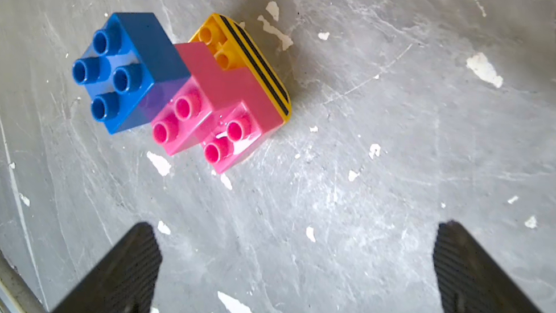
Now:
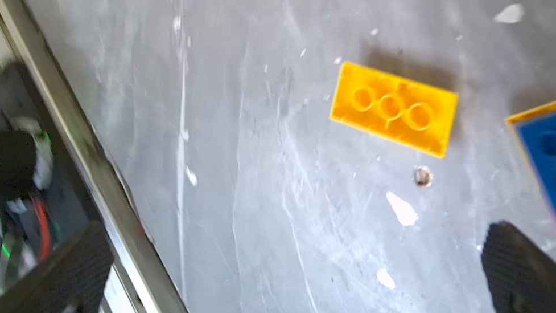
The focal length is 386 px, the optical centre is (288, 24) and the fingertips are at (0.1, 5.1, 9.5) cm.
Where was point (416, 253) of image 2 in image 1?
[176, 196]
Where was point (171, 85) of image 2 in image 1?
out of view
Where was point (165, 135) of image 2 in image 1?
[0, 171]
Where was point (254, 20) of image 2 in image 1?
[30, 41]
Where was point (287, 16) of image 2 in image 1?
[49, 27]
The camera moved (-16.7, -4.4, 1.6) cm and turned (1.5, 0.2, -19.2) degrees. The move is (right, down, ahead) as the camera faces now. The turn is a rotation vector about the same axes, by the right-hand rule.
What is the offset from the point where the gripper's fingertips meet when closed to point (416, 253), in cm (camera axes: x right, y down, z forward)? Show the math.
Match in image 1: (176, 196)
Lens distortion: small
Without the rotation = (176, 196) rotated by (-1.5, -0.2, 19.2) degrees = (121, 161)
Disparity in x = 121 - 416 = -295 px
Pixels from centre = 121 - 288 = -167 px
Depth = (focal length * move right - pixels from centre * move ahead) / disparity = (386 * (-16.7) - (-167) * 1.6) / (-295) = (-6446.2 - (-267.2)) / (-295) = -6179 / (-295) = 20.9 cm
Right of the camera ~ 6.9 cm
Down from the camera ~ 11.6 cm
Offset = (right, down, depth) - fingertips = (6.9, 11.6, 20.9) - (0.1, 5.1, 9.5) = (6.8, 6.5, 11.4) cm
Between the fingers? no
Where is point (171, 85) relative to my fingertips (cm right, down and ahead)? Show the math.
Match in image 1: out of view, so can't triangulate
Depth by eye ~ 29.9 cm
Right of the camera ~ -9.1 cm
Down from the camera ~ 4.4 cm
Offset = (right, down, depth) - fingertips = (-9.1, 4.4, 29.9) - (0.1, 5.1, 9.5) = (-9.2, -0.7, 20.4) cm
Between the fingers? no
